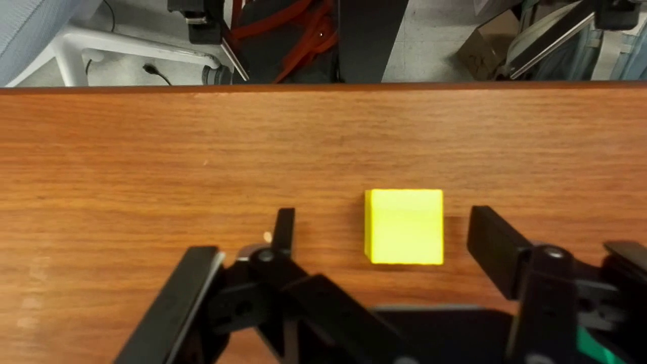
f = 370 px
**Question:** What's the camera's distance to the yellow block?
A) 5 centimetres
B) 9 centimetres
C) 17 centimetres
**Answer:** C

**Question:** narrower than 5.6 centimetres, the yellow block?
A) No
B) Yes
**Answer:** B

